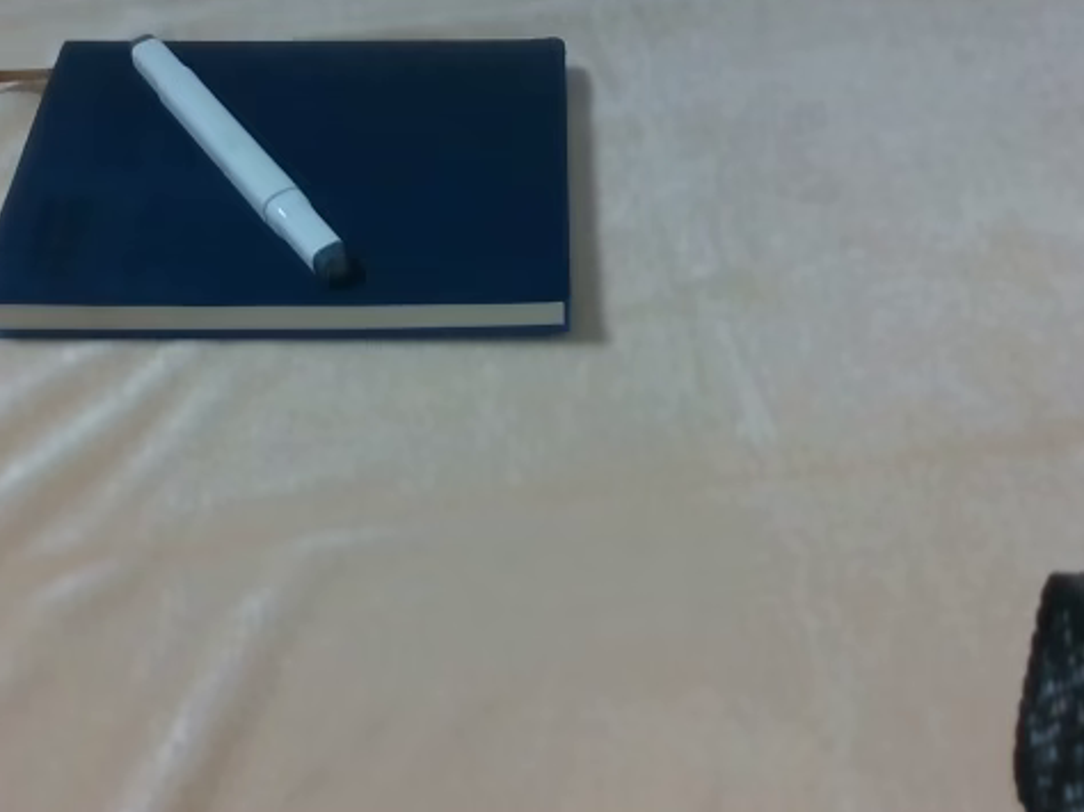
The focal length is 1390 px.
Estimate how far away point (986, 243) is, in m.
0.511
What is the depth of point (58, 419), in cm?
47.0
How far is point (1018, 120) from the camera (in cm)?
55.8
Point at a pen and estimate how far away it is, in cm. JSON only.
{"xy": [234, 149], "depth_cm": 52.3}
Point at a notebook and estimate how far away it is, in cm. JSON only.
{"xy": [426, 147], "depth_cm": 53.4}
